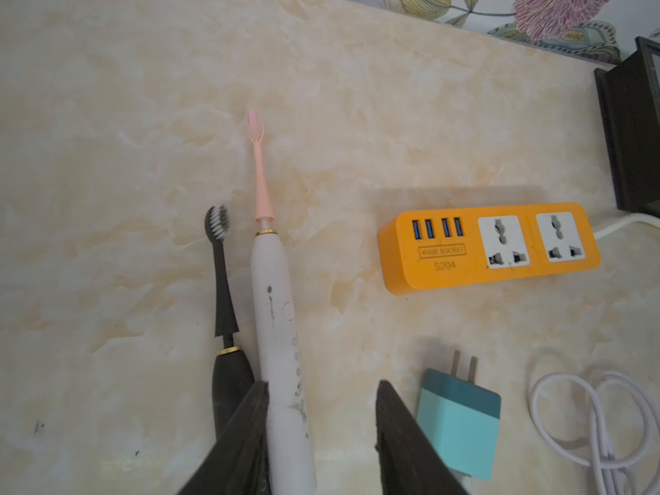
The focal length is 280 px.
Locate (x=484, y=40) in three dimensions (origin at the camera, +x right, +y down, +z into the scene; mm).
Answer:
(156, -196, 280)

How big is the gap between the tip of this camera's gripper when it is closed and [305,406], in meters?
0.065

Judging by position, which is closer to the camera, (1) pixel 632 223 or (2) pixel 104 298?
(2) pixel 104 298

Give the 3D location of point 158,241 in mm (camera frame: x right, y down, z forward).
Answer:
(-108, -4, 172)

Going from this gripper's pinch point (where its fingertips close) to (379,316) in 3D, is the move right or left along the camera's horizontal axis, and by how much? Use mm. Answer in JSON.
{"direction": "right", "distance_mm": 36}

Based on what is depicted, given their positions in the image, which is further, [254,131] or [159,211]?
[254,131]

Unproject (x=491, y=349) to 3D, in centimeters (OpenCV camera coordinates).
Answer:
(11.6, 6.8, 20.4)

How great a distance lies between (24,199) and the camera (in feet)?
0.531

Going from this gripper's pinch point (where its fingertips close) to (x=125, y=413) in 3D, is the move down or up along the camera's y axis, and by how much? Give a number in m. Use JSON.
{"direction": "down", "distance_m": 0.036}

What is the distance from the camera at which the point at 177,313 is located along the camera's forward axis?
16.5cm

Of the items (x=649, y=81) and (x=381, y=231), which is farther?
(x=649, y=81)

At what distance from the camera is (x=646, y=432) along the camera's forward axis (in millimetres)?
207

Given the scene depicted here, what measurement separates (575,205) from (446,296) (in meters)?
0.118

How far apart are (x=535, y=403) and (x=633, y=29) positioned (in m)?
0.400

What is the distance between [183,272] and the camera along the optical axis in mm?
171

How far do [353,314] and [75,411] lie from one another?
6.35 inches

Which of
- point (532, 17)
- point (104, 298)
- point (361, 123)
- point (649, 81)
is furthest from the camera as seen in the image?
point (532, 17)

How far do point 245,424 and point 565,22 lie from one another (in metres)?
0.455

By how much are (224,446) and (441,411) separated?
0.443 feet

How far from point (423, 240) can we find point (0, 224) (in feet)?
0.828

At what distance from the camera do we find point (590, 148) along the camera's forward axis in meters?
0.276

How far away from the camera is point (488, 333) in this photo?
20.6cm

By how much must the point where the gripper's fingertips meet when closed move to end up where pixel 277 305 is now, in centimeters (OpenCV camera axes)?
(-2.8, -1.8, 6.3)

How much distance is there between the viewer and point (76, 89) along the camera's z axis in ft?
0.599

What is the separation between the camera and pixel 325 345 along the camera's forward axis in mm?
179

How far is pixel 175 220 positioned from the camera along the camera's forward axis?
0.177 m

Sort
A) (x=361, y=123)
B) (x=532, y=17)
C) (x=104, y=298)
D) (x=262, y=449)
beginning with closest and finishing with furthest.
1. (x=262, y=449)
2. (x=104, y=298)
3. (x=361, y=123)
4. (x=532, y=17)
